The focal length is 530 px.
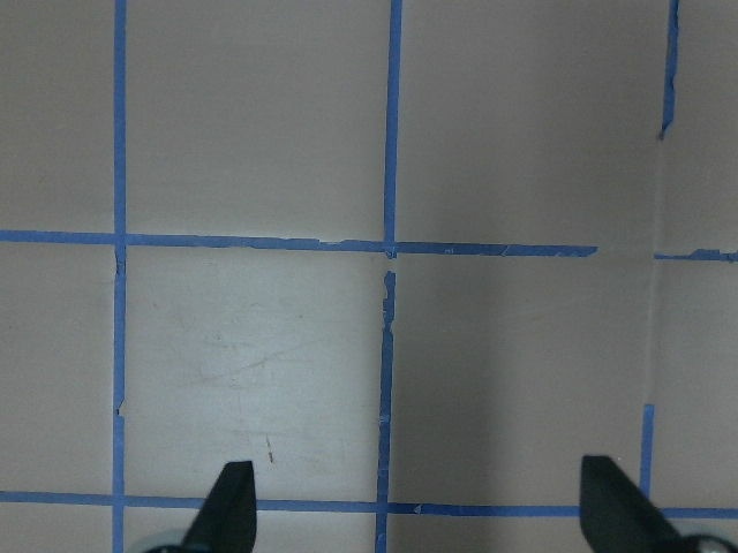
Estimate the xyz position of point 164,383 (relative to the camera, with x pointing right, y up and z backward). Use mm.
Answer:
(-187, -96, -476)

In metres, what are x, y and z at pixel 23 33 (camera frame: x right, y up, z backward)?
(-0.303, 0.209, -0.458)

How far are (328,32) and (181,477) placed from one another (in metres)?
0.41

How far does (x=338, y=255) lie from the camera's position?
1.545 feet

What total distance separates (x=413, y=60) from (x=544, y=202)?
0.553 feet

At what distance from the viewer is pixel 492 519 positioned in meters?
0.48

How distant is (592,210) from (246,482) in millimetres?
418

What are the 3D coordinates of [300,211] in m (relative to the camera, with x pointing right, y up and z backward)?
(-0.065, 0.056, -0.469)

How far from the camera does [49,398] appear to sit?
0.48 meters

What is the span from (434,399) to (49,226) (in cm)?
37.3

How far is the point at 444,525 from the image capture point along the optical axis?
485 millimetres

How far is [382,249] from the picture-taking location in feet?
1.54

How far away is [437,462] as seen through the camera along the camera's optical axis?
0.48 meters

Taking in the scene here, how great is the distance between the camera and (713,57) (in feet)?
1.52

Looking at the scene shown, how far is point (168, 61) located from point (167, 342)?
245 mm

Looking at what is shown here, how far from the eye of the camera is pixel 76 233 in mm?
468

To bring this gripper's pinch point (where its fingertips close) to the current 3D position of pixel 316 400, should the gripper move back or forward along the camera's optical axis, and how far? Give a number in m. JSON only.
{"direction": "forward", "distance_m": 0.318}

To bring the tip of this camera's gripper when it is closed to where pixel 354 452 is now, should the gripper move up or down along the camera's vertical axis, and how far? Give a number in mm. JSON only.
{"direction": "down", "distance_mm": 101}

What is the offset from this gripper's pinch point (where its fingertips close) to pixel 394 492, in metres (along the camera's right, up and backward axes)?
(0.007, -0.138, -0.323)

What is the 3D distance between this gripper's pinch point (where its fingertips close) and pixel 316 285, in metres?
0.32

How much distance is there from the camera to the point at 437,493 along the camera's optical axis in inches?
19.04

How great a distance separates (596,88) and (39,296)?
20.59 inches
